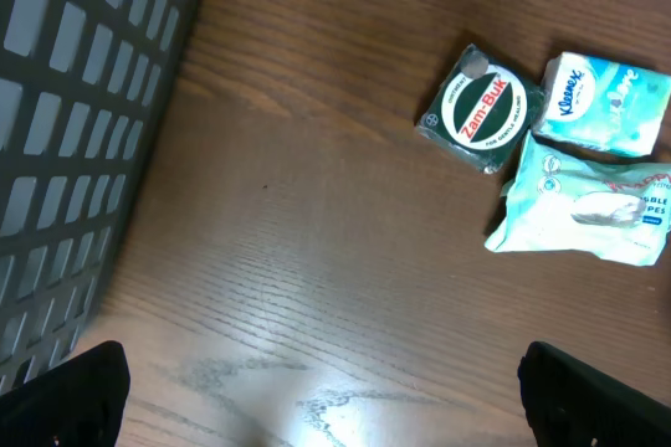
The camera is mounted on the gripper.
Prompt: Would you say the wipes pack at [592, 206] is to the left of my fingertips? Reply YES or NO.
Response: NO

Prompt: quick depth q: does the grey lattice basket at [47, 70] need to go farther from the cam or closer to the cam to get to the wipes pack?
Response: farther

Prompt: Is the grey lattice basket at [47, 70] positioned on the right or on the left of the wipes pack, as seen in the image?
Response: left

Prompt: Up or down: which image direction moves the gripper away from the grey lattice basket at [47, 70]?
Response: down

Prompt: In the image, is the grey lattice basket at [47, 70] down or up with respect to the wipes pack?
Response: up

